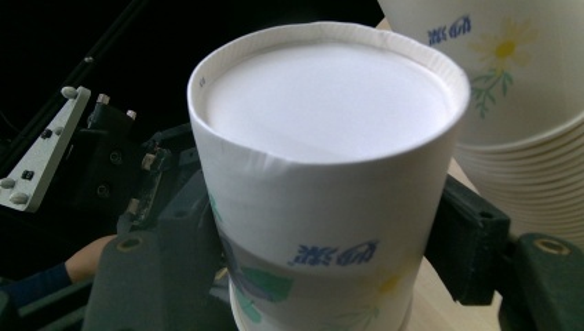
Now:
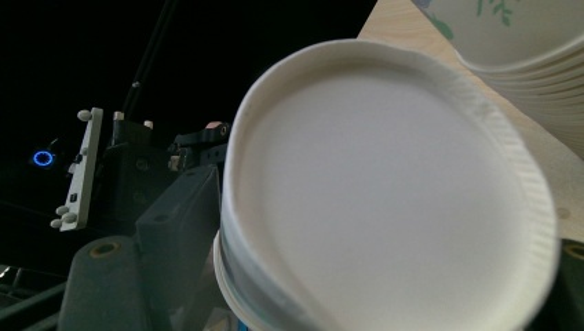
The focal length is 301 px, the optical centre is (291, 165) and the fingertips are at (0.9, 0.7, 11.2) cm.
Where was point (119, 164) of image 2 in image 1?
[92, 152]
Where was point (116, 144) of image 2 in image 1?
[92, 128]
